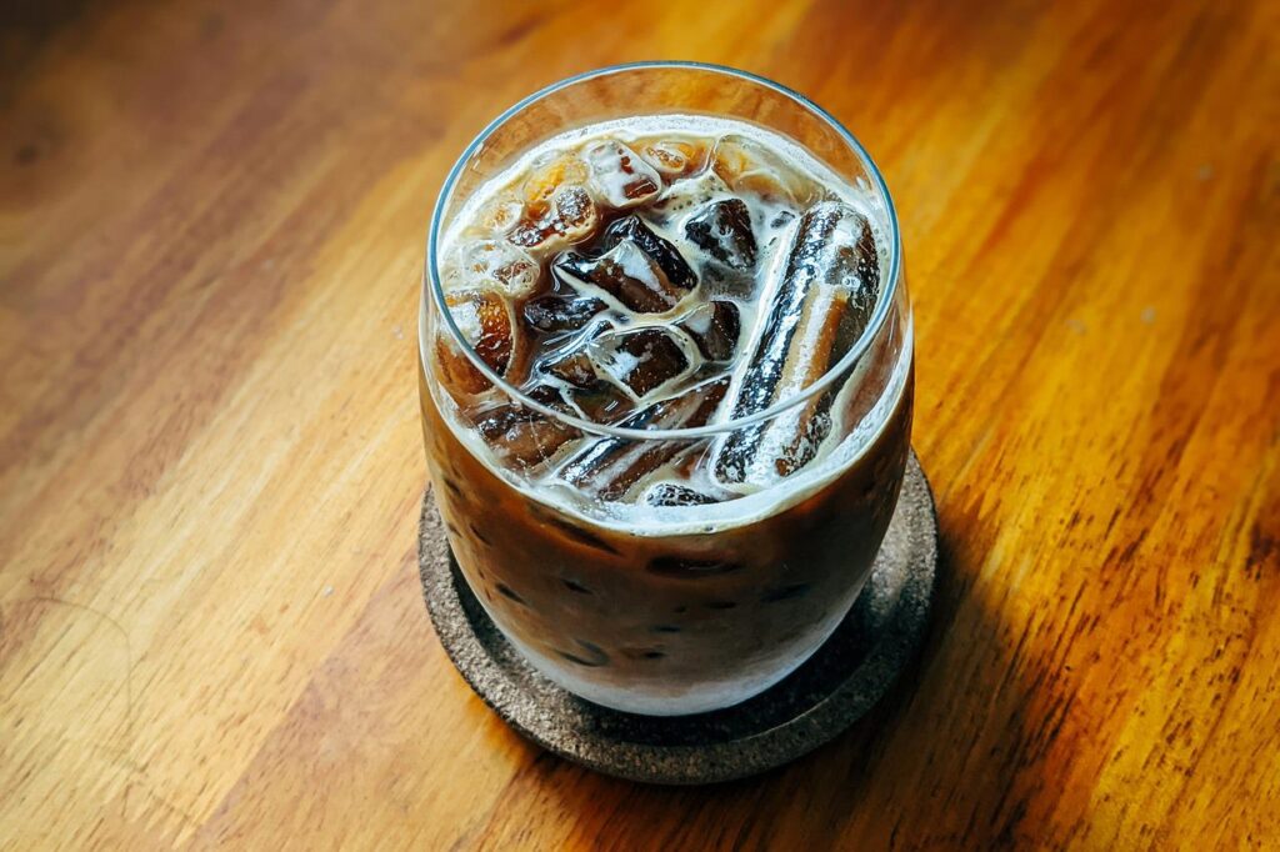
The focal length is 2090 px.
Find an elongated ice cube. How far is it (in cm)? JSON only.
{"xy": [801, 342], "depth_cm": 34.6}
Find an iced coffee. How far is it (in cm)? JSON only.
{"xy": [668, 407], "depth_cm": 34.3}
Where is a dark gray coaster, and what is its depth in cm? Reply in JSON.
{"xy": [706, 732], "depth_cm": 40.2}
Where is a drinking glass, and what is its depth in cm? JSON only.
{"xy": [670, 560], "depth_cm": 34.2}
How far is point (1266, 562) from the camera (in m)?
0.433
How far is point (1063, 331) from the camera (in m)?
0.467
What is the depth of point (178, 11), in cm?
53.1
